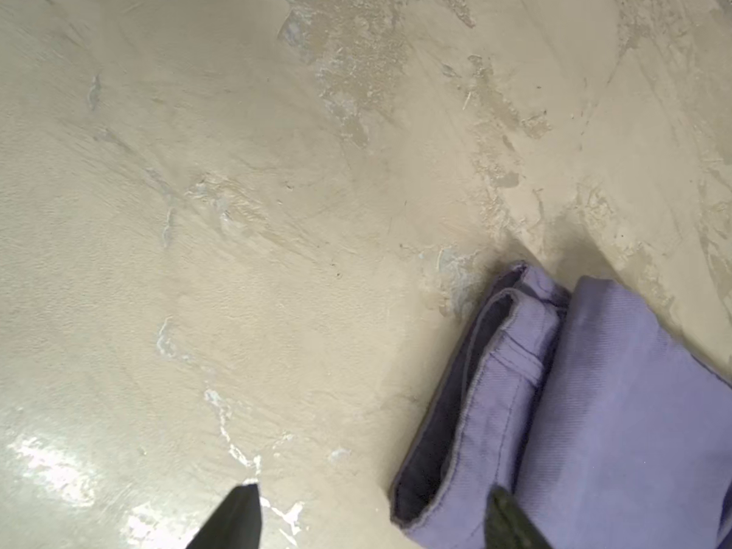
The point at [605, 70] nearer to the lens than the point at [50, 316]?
No.
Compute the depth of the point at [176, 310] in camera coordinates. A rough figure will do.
About 20 centimetres.
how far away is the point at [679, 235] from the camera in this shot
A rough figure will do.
About 33 centimetres.
